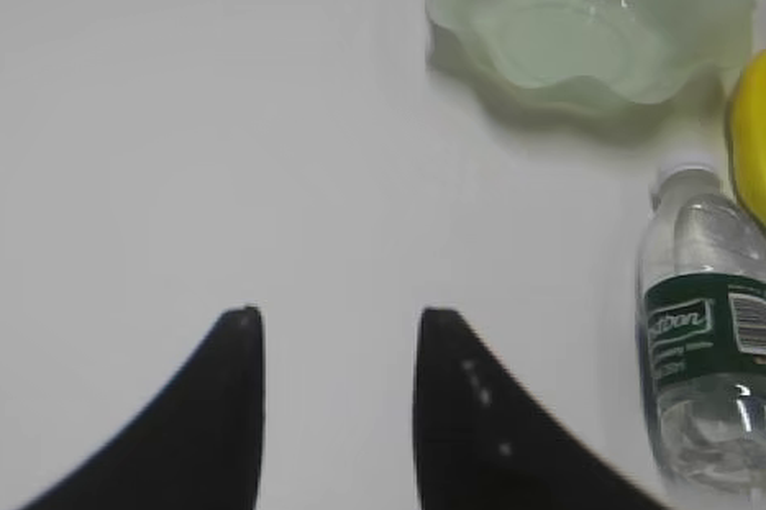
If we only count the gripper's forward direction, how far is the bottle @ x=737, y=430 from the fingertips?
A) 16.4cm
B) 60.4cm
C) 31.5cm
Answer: A
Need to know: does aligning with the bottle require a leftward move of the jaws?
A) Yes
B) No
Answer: B
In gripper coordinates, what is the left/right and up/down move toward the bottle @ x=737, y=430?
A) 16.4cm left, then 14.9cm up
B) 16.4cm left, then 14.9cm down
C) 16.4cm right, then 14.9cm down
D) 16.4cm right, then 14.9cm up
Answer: C
